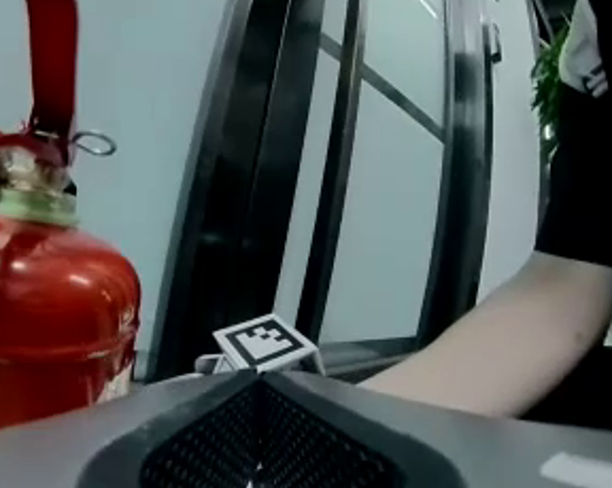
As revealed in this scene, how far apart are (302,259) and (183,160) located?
294 mm

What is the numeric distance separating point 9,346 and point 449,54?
53.23 inches

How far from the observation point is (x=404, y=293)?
0.908 m

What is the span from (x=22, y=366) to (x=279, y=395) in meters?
0.098

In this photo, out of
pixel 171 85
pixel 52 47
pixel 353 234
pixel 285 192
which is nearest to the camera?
pixel 52 47

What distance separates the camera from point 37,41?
0.086 metres

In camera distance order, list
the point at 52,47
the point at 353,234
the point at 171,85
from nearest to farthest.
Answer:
the point at 52,47 < the point at 171,85 < the point at 353,234

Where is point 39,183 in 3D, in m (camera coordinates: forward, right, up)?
(0.127, -0.134, 0.029)

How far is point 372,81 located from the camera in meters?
0.730

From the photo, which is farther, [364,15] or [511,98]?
[511,98]

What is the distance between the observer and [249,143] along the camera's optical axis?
1.664ft

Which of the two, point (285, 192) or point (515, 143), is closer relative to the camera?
point (285, 192)

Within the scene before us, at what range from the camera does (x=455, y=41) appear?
1.059 m

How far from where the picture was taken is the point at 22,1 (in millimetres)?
249

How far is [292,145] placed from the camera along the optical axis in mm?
569

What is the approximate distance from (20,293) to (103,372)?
0.051 meters

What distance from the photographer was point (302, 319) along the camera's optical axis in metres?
0.559

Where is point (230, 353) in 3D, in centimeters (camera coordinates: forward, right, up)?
(24.5, -5.8, -8.8)

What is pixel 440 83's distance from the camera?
988mm

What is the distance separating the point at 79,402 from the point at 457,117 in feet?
4.155

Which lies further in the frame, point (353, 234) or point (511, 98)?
point (511, 98)

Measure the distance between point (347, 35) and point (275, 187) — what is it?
1.162ft

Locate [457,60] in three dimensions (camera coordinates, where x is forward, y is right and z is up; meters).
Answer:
(1.072, 0.595, 0.680)
